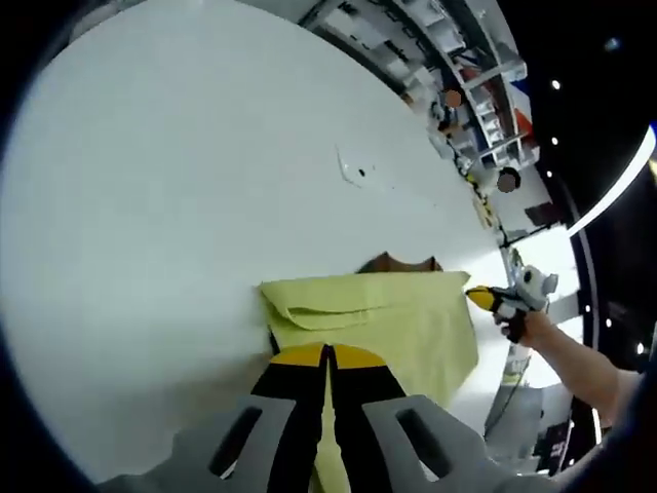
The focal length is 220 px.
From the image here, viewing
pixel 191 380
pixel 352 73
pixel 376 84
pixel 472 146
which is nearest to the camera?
pixel 191 380

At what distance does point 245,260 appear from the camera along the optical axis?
0.405ft

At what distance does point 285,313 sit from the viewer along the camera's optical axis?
0.389 feet

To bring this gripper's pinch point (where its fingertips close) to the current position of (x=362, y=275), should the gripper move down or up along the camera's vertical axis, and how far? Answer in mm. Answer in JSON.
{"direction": "up", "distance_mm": 28}

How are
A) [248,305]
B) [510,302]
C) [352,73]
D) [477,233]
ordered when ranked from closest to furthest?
[248,305] < [510,302] < [352,73] < [477,233]

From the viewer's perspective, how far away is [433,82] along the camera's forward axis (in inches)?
61.56

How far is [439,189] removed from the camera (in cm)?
49.2

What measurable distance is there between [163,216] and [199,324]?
0.06 m

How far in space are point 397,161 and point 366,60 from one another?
2.18 meters

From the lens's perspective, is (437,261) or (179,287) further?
(437,261)

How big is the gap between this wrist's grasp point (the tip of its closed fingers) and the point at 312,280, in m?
0.03

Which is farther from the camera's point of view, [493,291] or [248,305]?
[493,291]

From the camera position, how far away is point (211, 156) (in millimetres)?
127

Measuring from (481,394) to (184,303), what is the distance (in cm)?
59.6

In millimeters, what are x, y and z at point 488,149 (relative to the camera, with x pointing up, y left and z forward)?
(1540, -2474, 2563)

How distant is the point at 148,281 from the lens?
8.1 centimetres

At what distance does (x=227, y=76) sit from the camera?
15.7 centimetres

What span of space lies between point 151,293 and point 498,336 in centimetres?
91.6

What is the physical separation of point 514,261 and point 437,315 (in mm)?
3991

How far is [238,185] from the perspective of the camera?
0.14 meters

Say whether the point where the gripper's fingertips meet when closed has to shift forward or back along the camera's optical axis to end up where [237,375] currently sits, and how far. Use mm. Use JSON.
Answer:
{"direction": "back", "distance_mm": 29}

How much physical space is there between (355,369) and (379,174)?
253 mm

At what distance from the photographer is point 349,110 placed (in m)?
0.30

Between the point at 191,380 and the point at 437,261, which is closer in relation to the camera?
the point at 191,380

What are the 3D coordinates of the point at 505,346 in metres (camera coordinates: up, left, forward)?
(-0.465, -0.802, 0.691)

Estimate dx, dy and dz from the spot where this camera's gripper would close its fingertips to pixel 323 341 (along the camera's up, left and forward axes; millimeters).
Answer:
(-10, 3, 5)

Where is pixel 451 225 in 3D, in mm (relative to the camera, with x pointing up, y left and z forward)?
(48, -272, 448)
